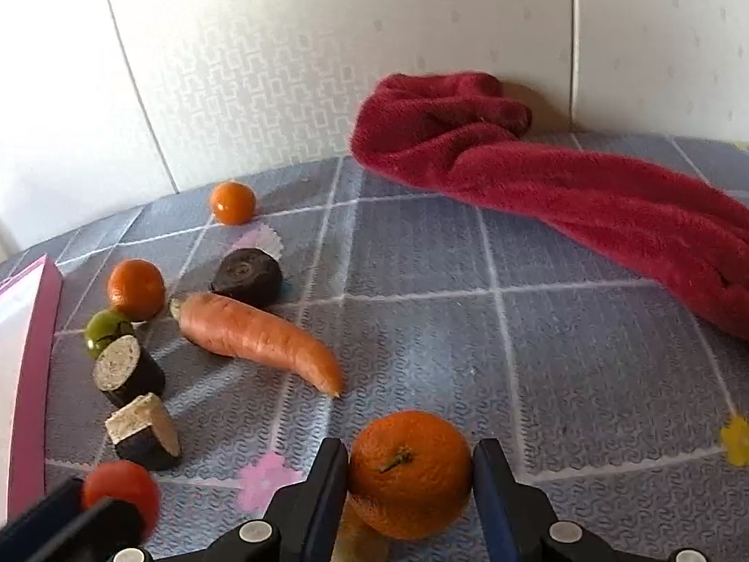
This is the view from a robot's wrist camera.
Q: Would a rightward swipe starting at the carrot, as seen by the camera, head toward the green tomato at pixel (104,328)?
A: no
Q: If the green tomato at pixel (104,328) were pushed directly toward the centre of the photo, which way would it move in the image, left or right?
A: right
